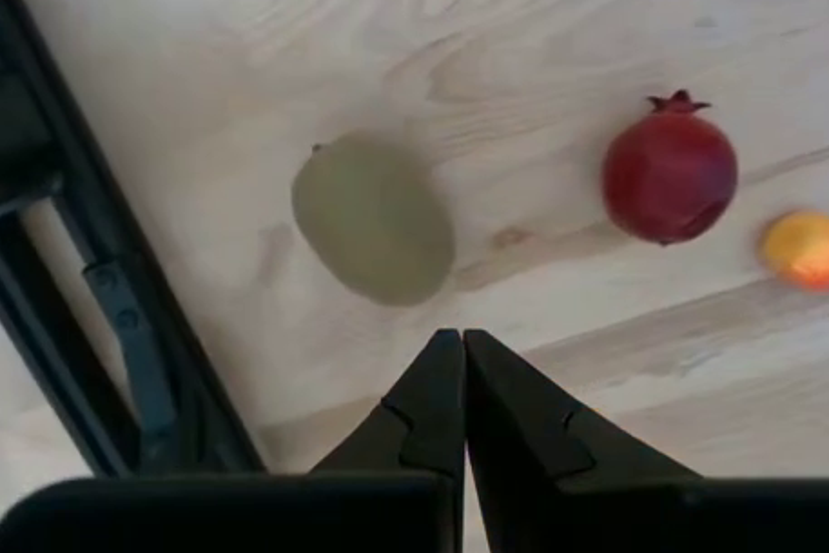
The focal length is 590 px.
Measuring x from the photo's centre, increasing to the right, is the dark-red ball's horizontal error positive or negative?
=> positive
In pixel coordinates, is x of the dark-red ball minus x of the brown kiwi negative or positive?
=> positive
If the brown kiwi were slid straight toward the tiny orange fruit seen at 808,251, would it move right or left across the image?
=> right
